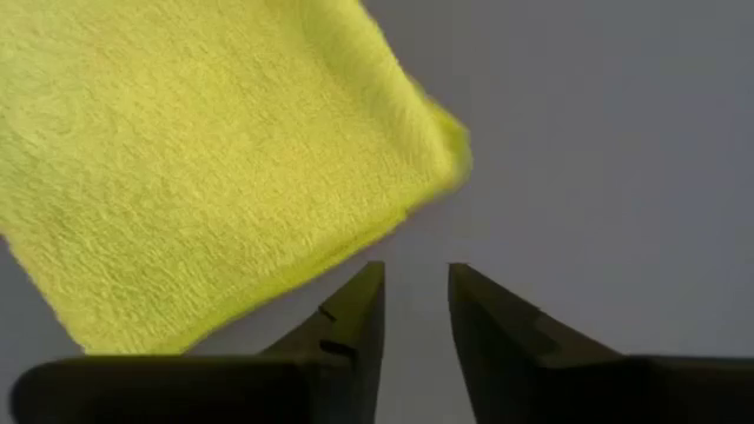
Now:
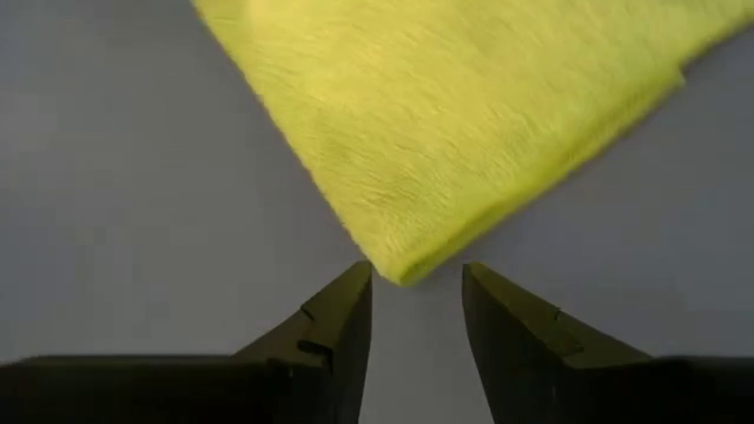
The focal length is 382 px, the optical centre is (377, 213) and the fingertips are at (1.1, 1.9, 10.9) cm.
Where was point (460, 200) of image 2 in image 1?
[213, 299]
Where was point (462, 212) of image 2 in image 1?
[214, 314]
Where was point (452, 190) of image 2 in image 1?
[206, 286]
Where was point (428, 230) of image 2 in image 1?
[174, 331]
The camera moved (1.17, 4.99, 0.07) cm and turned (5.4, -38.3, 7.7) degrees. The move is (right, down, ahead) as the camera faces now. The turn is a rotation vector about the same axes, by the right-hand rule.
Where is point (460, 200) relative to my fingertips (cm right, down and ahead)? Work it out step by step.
Match in image 1: (213, 299)
Lens distortion: small
With the camera's turn undone = (213, 299) rotated by (-5.4, 38.3, -7.7) degrees = (494, 338)
Parallax in y = 338 - 200 = 138 px
Pixels from centre = 338 - 213 = 125 px
Depth = (focal length * move down - pixels from centre * move ahead) / parallax = (382 * 4.99 - 125 * 0.07) / 138 = (1906.18 - 8.75) / 138 = 1897.43 / 138 = 13.7 cm
Right of the camera = (x - centre x) * depth / focal length = (460 - 377) * 13.7 / 382 = 3.0 cm
Down from the camera = (y - centre y) * depth / focal length = (200 - 213) * 13.7 / 382 = -0.5 cm
From the fingertips = (right, down, depth) - fingertips = (3.0, -0.5, 13.7) - (1.1, 1.9, 10.9) = (1.9, -2.4, 2.8) cm
Would closing now pinch that exact spot? no
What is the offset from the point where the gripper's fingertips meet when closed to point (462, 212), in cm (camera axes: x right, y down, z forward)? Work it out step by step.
Match in image 1: (214, 314)
Lens distortion: small
With the camera's turn undone = (214, 314) rotated by (-5.4, 38.3, -7.7) degrees = (497, 354)
Parallax in y = 354 - 212 = 142 px
Pixels from centre = 354 - 213 = 141 px
Depth = (focal length * move down - pixels from centre * move ahead) / parallax = (382 * 4.99 - 141 * 0.07) / 142 = (1906.18 - 9.87) / 142 = 1896.31 / 142 = 13.4 cm
Right of the camera = (x - centre x) * depth / focal length = (462 - 377) * 13.4 / 382 = 3.0 cm
Down from the camera = (y - centre y) * depth / focal length = (212 - 213) * 13.4 / 382 = 0.0 cm
From the fingertips = (right, down, depth) - fingertips = (3.0, 0.0, 13.4) - (1.1, 1.9, 10.9) = (1.9, -1.9, 2.5) cm
Would closing now pinch that exact spot? no
